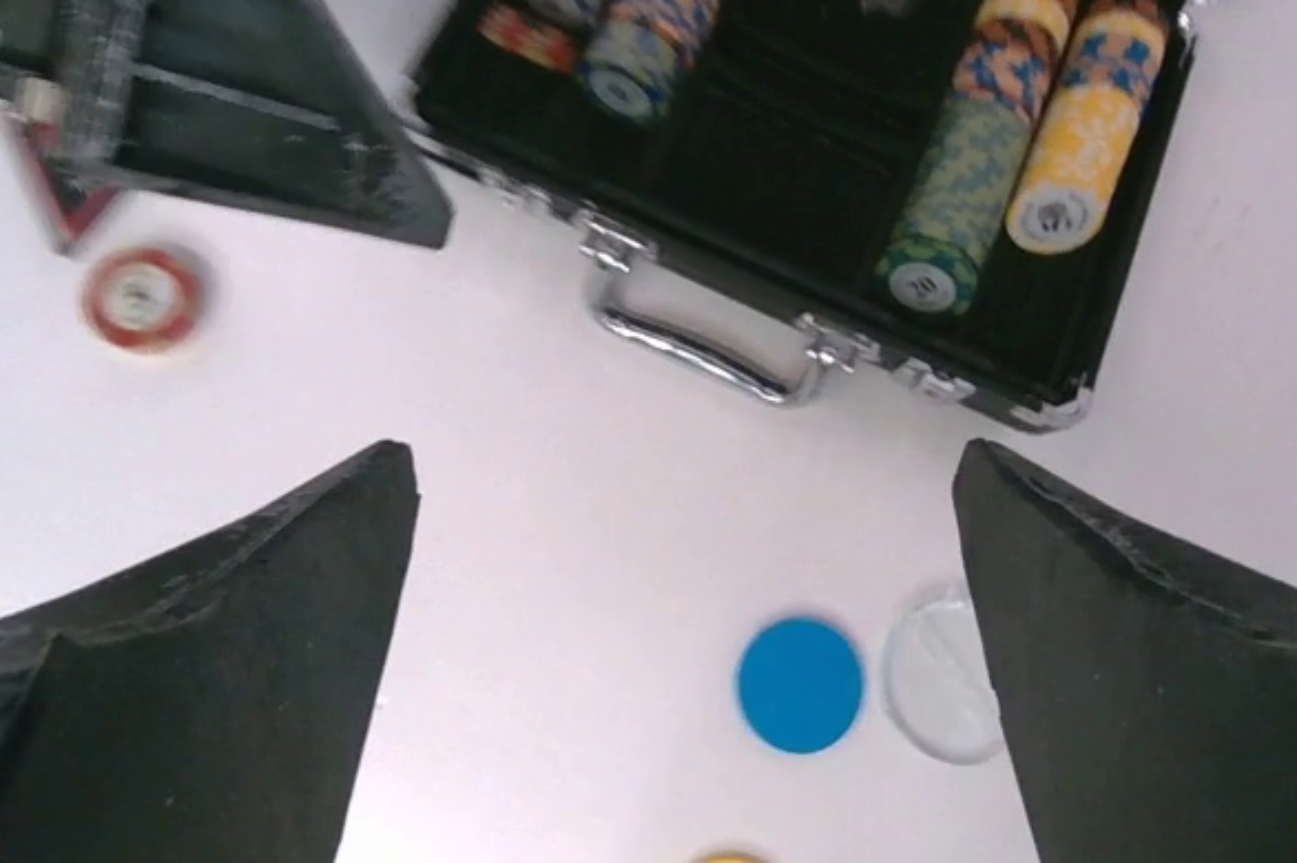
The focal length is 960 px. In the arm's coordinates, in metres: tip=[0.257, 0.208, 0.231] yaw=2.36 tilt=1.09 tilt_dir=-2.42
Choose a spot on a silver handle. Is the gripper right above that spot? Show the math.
Silver handle: pixel (689, 337)
Going straight down, the gripper lands at: (613, 504)
Error right in the image: about 0.031 m
Error up in the image: about 0.070 m
Image right, in the arm's axes = (cos(yaw), sin(yaw)) = (cos(2.36), sin(2.36)) = (-0.710, 0.704)
Image up, in the arm's axes = (-sin(yaw), cos(yaw)) = (-0.704, -0.710)
Move = error right * image right + error up * image up = 0.031 * (-0.710, 0.704) + 0.070 * (-0.704, -0.710) = (-0.071, -0.028) m
New position = tip + move = (0.257, 0.208) + (-0.071, -0.028) = (0.186, 0.180) m
Distance to move = sqrt((-0.071)^2 + (-0.028)^2) = 0.076 m
Lined up (within 0.02 m)? 0.076 >= 0.02, so no
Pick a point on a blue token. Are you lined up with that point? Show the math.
Blue token: pixel (800, 687)
Going straight down, the gripper lands at: (613, 504)
Error right in the image: about 0.073 m
Error up in the image: about -0.070 m
Image right, in the arm's axes = (cos(yaw), sin(yaw)) = (cos(2.36), sin(2.36)) = (-0.710, 0.704)
Image up, in the arm's axes = (-sin(yaw), cos(yaw)) = (-0.704, -0.710)
Move = error right * image right + error up * image up = 0.073 * (-0.710, 0.704) + (-0.070) * (-0.704, -0.710) = (-0.003, 0.101) m
New position = tip + move = (0.257, 0.208) + (-0.003, 0.101) = (0.254, 0.309) m
Distance to move = sqrt((-0.003)^2 + 0.101^2) = 0.101 m
Lined up (within 0.02 m)? 0.101 >= 0.02, so no
